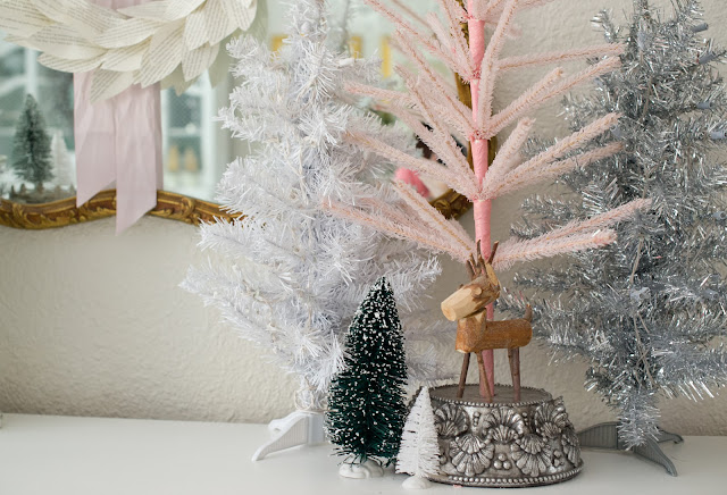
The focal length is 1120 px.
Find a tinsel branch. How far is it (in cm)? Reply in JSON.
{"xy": [399, 229], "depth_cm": 119.7}
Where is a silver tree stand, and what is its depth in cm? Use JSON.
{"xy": [503, 438], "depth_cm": 114.9}
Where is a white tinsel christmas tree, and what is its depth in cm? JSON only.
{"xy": [419, 444], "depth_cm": 114.9}
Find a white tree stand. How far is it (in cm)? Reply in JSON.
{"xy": [293, 433], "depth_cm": 130.2}
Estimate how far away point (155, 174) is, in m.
1.477
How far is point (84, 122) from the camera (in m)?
1.481
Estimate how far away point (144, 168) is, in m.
1.477
